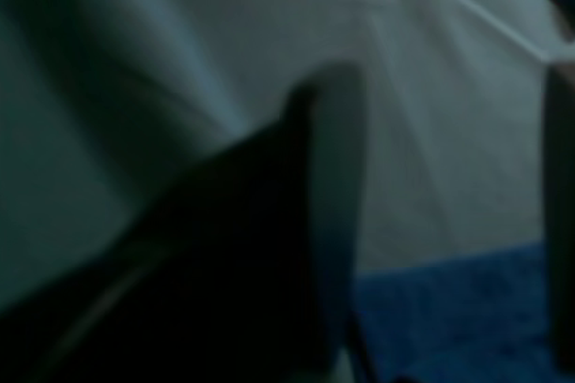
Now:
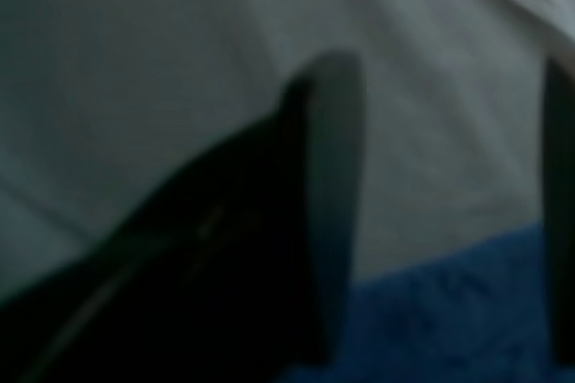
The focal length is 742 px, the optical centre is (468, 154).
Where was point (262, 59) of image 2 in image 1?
[397, 112]
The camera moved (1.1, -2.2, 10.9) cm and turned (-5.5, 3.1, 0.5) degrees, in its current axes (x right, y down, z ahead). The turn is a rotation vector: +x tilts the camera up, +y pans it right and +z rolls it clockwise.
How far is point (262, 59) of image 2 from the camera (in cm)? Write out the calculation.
In image 1: (397, 112)
Lens distortion: small
Corrected for the turn = (397, 112) rotated by (5.5, -3.1, -0.5) degrees = (355, 40)
Shift in x = 355 - 262 = 93 px
Pixels from centre = 355 - 468 = -113 px
Depth = (focal length * move right - pixels from centre * move ahead) / shift = (742 * 1.1 - (-113) * 10.9) / 93 = (816.2 - (-1231.7)) / 93 = 2047.9 / 93 = 22.0 cm
